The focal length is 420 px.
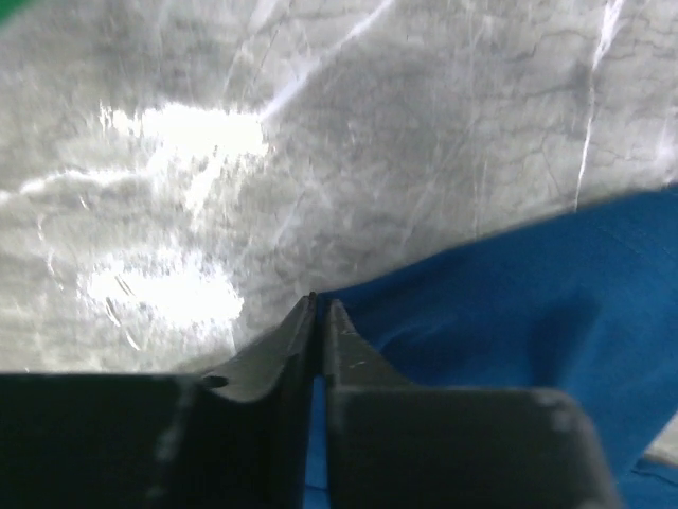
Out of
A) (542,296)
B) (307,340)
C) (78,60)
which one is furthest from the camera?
(542,296)

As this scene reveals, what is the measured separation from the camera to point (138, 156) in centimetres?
13.4

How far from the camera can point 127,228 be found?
0.140m

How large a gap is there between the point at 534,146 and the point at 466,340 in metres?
0.076

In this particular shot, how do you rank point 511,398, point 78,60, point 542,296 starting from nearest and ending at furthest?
point 511,398 → point 78,60 → point 542,296

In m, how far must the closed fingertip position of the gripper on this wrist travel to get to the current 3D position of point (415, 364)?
0.047

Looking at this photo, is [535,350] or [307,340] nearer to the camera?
[307,340]

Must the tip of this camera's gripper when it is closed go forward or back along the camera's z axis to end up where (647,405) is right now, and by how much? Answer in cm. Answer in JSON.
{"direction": "forward", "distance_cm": 2.1}

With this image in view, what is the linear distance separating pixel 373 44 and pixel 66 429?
131 millimetres

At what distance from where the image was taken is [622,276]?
15.6 cm

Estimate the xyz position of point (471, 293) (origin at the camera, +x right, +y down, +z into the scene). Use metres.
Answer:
(0.051, 0.014, 0.158)

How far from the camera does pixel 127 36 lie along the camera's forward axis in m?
0.124

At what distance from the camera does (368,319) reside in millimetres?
158

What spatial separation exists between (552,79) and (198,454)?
0.152m

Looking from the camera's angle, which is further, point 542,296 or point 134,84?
point 542,296

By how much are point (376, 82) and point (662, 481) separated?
21.3cm

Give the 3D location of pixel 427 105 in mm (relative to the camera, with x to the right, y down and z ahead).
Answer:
(30, -50, 137)

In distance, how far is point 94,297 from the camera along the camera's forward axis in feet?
0.479

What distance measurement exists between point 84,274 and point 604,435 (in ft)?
0.694

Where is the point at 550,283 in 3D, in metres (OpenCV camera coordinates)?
(0.081, 0.010, 0.158)

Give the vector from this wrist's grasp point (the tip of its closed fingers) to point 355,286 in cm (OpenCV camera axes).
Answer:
(1.2, -0.7, 0.3)

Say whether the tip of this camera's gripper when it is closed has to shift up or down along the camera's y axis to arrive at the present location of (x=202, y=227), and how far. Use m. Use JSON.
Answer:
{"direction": "up", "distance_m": 0.028}

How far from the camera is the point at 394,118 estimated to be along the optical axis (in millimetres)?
137

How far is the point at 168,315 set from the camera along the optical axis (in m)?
0.150

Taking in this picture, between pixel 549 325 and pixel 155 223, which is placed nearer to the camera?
pixel 155 223

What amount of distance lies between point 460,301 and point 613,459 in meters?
0.096

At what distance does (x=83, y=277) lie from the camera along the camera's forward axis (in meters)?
0.144
